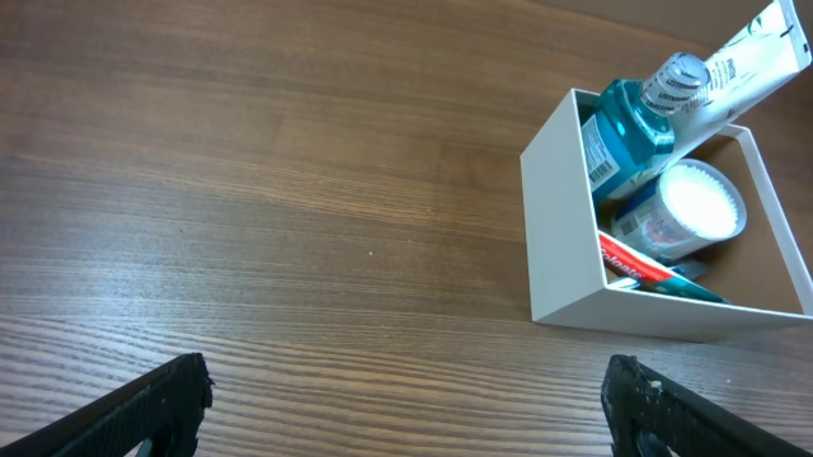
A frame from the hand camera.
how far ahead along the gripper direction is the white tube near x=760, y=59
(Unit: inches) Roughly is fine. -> ~9 inches
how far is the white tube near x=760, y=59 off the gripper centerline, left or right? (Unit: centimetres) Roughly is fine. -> 24 centimetres right
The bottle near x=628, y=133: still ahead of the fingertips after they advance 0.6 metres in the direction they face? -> no
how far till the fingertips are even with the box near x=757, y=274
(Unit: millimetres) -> ~227 millimetres
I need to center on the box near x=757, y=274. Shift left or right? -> right
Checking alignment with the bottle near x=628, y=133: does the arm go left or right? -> right
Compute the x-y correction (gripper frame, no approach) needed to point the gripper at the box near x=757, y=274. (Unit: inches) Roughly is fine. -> 12 inches right / 5 inches down
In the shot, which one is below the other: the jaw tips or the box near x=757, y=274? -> the jaw tips
